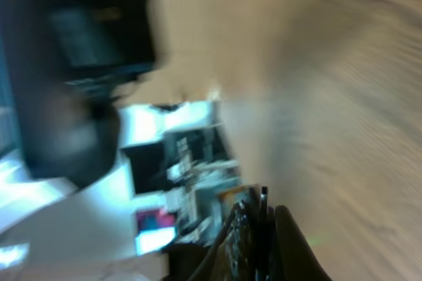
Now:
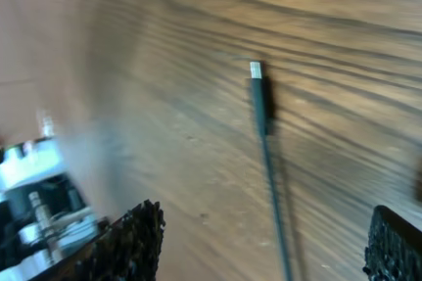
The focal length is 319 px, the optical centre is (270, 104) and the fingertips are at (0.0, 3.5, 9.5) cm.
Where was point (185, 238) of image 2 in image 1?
[354, 239]
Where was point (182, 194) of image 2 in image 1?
[366, 200]
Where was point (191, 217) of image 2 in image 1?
[369, 224]
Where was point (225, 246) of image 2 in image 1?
[409, 267]
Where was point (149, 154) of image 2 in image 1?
[331, 150]
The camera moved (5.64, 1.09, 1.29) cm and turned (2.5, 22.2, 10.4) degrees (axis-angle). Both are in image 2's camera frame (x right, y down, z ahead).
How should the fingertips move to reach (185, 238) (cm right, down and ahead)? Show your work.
Match in image 1: (354, 239)
Lens distortion: small
Without the rotation = (354, 239) rotated by (-2.5, -22.2, -10.4) degrees = (253, 244)
Shift in x = 253 - 185 = 68 px
Pixels from centre = 253 - 270 = -17 px
Depth = (focal length * move right - pixels from centre * move ahead) / shift = (319 * 5.64 - (-17) * 1.29) / 68 = (1799.16 - (-21.93)) / 68 = 1821.09 / 68 = 26.8 cm
Right of the camera ~ -7.2 cm
Down from the camera ~ 11.4 cm
Offset = (right, down, depth) - fingertips = (-7.2, 11.4, 26.8) - (0.0, 3.5, 9.5) = (-7.2, 7.9, 17.3) cm
Between the fingers? no
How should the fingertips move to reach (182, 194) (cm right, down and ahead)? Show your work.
Match in image 1: (366, 200)
Lens distortion: small
Without the rotation = (366, 200) rotated by (-2.5, -22.2, -10.4) degrees = (257, 203)
Shift in x = 257 - 182 = 75 px
Pixels from centre = 257 - 270 = -13 px
Depth = (focal length * move right - pixels from centre * move ahead) / shift = (319 * 5.64 - (-13) * 1.29) / 75 = (1799.16 - (-16.77)) / 75 = 1815.93 / 75 = 24.2 cm
Right of the camera = (x - centre x) * depth / focal length = (182 - 270) * 24.2 / 319 = -6.7 cm
Down from the camera = (y - centre y) * depth / focal length = (194 - 104) * 24.2 / 319 = 6.8 cm
Offset = (right, down, depth) - fingertips = (-6.7, 6.8, 24.2) - (0.0, 3.5, 9.5) = (-6.7, 3.3, 14.7) cm
Between the fingers? no
